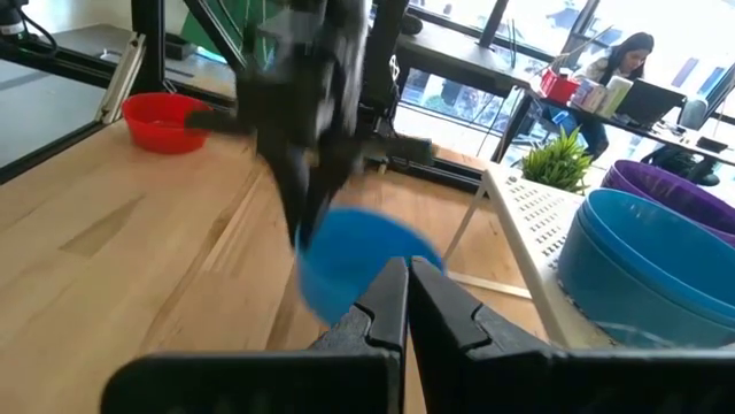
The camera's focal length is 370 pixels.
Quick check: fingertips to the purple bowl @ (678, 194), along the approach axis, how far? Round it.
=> Approx. 24 centimetres.
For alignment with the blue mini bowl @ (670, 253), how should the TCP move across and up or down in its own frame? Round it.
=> Go 21 centimetres to the right and 7 centimetres down.
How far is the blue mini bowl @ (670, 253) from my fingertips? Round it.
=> Around 27 centimetres, I'd say.
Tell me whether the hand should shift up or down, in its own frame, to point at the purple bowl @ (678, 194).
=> For pointing at the purple bowl @ (678, 194), the required vertical shift in the tool frame is down.
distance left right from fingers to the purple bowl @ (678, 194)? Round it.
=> Best guess: 28 centimetres to the right.
